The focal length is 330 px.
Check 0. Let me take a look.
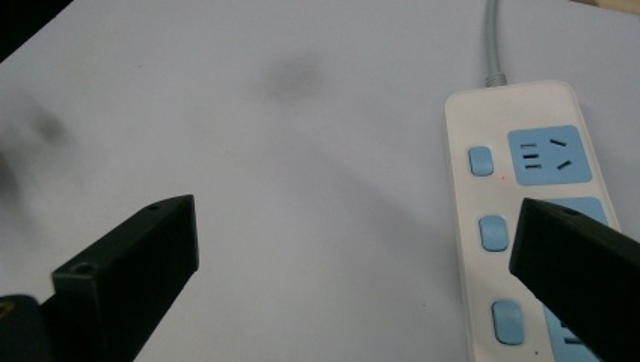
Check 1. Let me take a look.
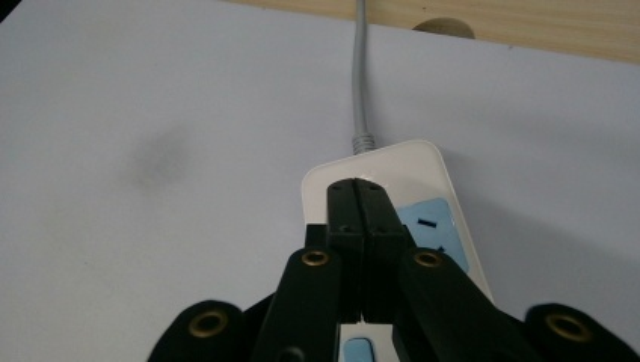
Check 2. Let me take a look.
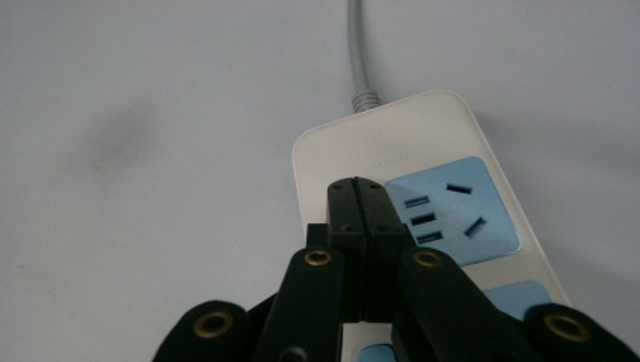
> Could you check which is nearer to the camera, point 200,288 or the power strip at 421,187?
The power strip at 421,187.
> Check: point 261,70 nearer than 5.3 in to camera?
Nope.
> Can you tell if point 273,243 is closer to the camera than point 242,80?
Yep.
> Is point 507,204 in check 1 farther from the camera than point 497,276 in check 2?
Yep.
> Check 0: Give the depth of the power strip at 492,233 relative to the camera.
Approximately 6 in.
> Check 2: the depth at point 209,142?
Approximately 7 in.
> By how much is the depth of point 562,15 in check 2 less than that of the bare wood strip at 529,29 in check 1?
3 in.
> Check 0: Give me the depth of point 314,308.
Approximately 8 in.
